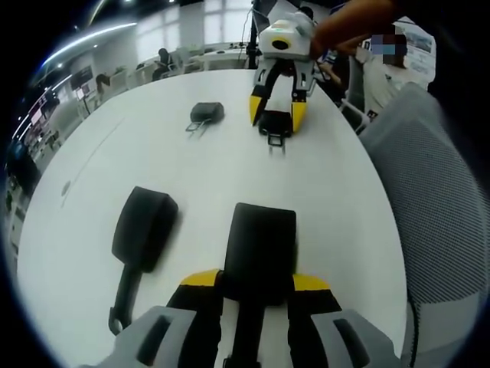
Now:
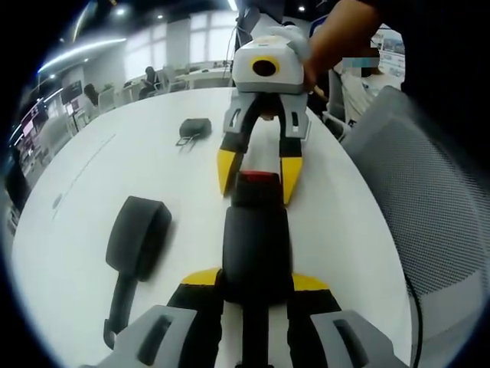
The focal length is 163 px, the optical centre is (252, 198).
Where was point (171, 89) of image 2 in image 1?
[185, 70]
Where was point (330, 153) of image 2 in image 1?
[346, 146]
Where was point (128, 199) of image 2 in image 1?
[134, 190]
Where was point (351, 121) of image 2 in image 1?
[370, 112]
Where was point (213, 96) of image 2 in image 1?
[227, 78]
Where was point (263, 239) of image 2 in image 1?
[268, 240]
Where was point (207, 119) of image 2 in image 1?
[218, 104]
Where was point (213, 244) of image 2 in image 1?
[218, 237]
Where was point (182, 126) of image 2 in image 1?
[193, 110]
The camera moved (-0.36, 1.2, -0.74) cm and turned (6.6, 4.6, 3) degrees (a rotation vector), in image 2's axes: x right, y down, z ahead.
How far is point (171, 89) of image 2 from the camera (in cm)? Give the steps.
Match in image 1: (185, 70)
Lens distortion: too large to triangulate
Depth ≈ 204.4 cm
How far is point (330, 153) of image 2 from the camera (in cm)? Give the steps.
Match in image 1: (346, 146)
Lens distortion: too large to triangulate
Depth ≈ 26.4 cm
